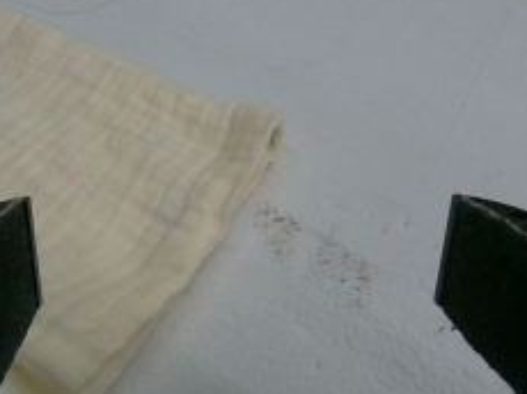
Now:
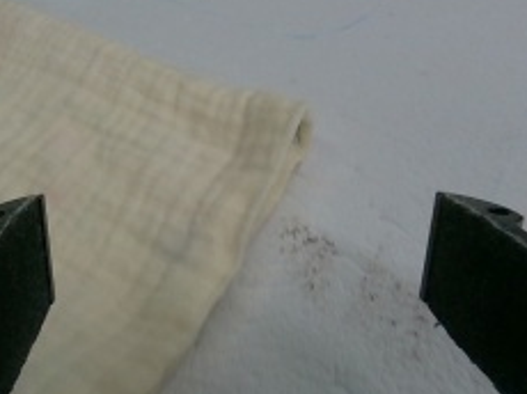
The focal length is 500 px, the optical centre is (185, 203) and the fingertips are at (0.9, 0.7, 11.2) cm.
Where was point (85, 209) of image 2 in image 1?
[97, 185]
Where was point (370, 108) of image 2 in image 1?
[327, 125]
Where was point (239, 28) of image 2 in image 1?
[226, 56]
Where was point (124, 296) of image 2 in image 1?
[129, 251]
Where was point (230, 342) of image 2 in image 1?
[213, 290]
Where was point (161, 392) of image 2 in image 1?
[158, 324]
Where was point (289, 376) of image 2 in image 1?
[261, 316]
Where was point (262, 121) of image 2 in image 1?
[245, 126]
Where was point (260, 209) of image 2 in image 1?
[242, 190]
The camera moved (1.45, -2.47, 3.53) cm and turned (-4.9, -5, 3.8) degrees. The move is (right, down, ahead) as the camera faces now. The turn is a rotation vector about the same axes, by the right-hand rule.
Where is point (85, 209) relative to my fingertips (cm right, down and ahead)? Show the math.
In image 1: (97, 185)
Lens distortion: small
With the camera's turn undone = (97, 185) rotated by (4.9, 5, -3.8) degrees = (139, 147)
Shift in y = 147 − 209 = -62 px
Pixels from centre = 147 − 203 = -56 px
Depth = (focal length × move down − pixels from centre × move ahead) / shift = (500 × (-2.47) − (-56) × 3.53) / (-62) = (-1235 − (-197.68)) / (-62) = -1037.32 / (-62) = 16.7 cm
Right of the camera = (x − centre x) × depth / focal length = (85 − 185) × 16.7 / 500 = -3.3 cm
Down from the camera = (y − centre y) × depth / focal length = (209 − 203) × 16.7 / 500 = 0.2 cm
Offset = (right, down, depth) − fingertips = (-3.3, 0.2, 16.7) − (0.9, 0.7, 11.2) = (-4.2, -0.5, 5.5) cm
Is that point where the fingertips would close? no
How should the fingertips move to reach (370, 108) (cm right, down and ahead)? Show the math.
In image 1: (327, 125)
Lens distortion: small
With the camera's turn undone = (327, 125) rotated by (4.9, 5, -3.8) degrees = (371, 66)
Shift in y = 66 − 108 = -42 px
Pixels from centre = 66 − 203 = -137 px
Depth = (focal length × move down − pixels from centre × move ahead) / shift = (500 × (-2.47) − (-137) × 3.53) / (-42) = (-1235 − (-483.61)) / (-42) = -751.39 / (-42) = 17.9 cm
Right of the camera = (x − centre x) × depth / focal length = (370 − 185) × 17.9 / 500 = 6.6 cm
Down from the camera = (y − centre y) × depth / focal length = (108 − 203) × 17.9 / 500 = -3.4 cm
Offset = (right, down, depth) − fingertips = (6.6, -3.4, 17.9) − (0.9, 0.7, 11.2) = (5.7, -4.1, 6.7) cm
Is that point where the fingertips would close? no
